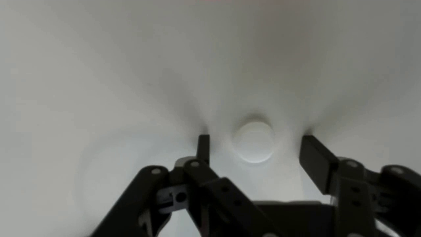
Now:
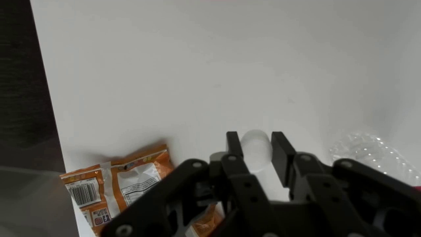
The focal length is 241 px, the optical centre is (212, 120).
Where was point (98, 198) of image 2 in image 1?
out of view
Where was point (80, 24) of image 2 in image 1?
out of view
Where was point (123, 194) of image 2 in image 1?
out of view
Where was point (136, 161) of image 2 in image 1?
out of view
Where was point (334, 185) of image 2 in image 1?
on the gripper
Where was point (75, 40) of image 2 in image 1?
out of view
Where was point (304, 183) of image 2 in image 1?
on the gripper
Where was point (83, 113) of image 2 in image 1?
out of view
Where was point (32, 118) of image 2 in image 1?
out of view
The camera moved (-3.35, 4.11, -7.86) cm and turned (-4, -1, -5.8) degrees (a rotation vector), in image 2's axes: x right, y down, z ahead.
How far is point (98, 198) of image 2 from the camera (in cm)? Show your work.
Match in image 1: out of view, so can't triangulate
Depth by eye ≈ 28.0 cm
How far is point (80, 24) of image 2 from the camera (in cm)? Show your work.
Match in image 1: out of view, so can't triangulate
Depth by eye ≈ 24.4 cm
